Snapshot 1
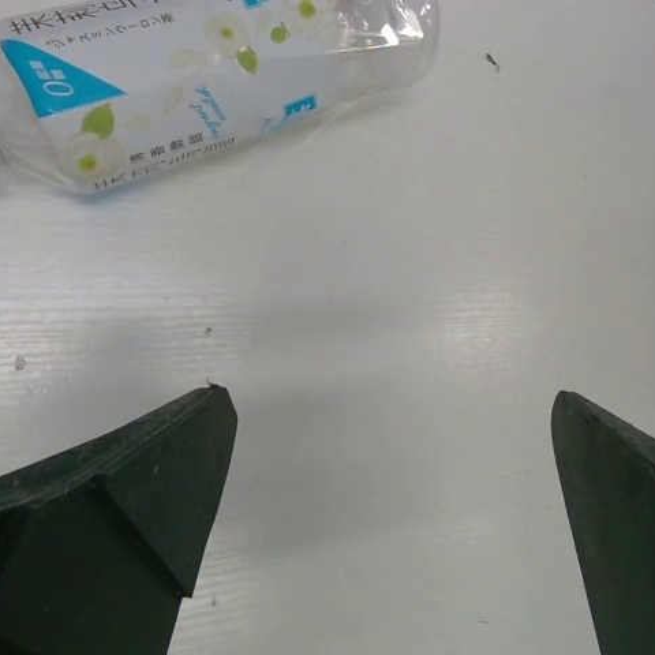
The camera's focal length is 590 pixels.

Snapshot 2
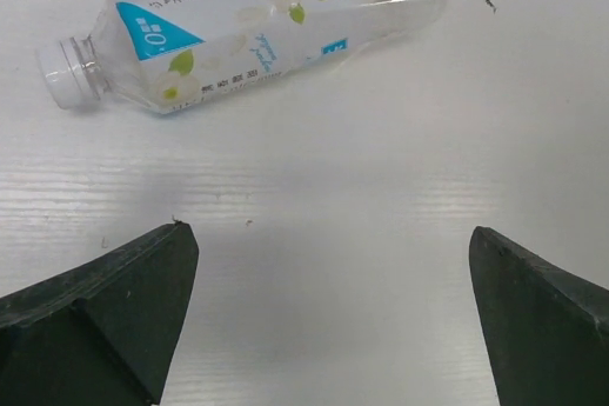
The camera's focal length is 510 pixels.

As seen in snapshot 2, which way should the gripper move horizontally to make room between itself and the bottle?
right

